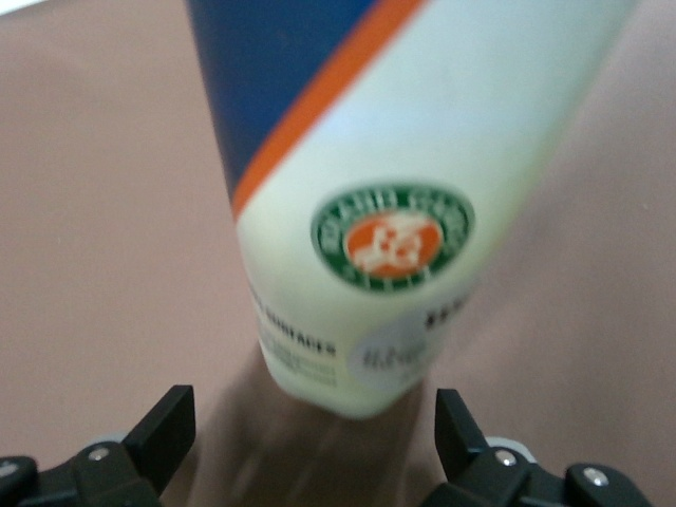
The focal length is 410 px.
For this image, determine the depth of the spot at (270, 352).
13.5 centimetres
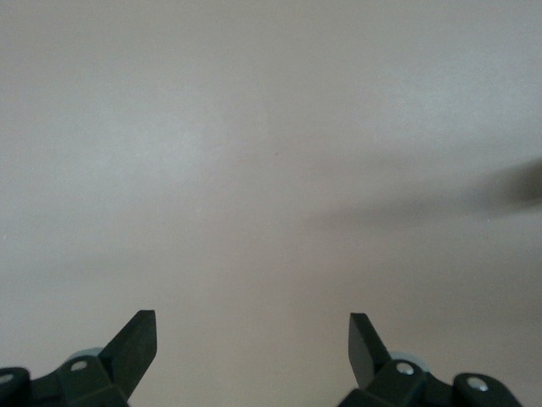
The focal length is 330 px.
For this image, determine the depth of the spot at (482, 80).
53.2 centimetres
